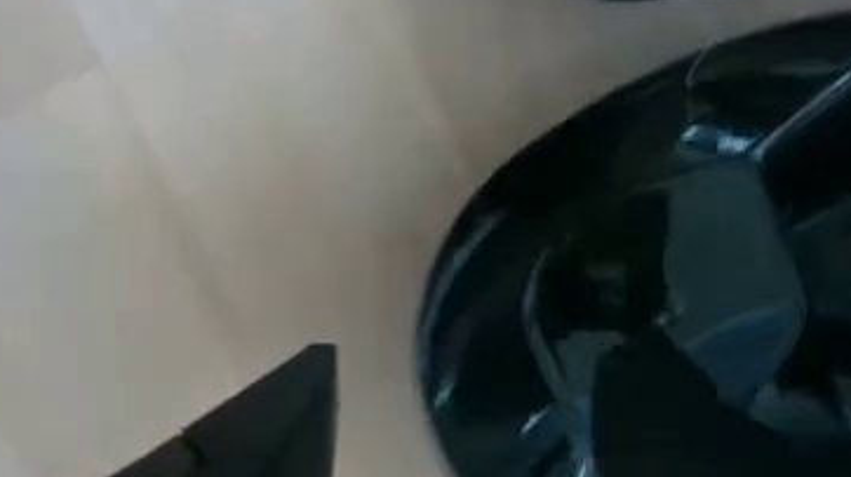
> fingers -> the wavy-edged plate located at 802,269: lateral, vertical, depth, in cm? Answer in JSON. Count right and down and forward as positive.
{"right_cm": 6.2, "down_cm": -0.7, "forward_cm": 2.6}
